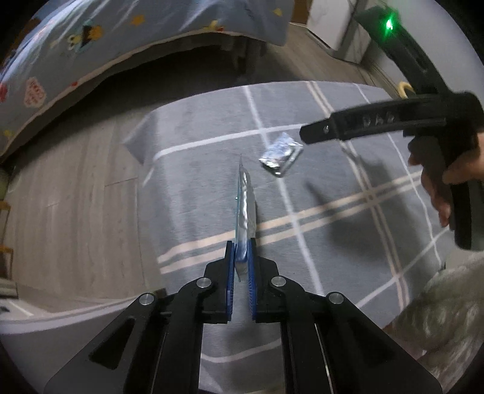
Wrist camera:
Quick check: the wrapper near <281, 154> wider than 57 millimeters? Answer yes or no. No
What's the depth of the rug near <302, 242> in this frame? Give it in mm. 189
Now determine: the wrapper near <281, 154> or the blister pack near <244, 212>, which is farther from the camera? wrapper
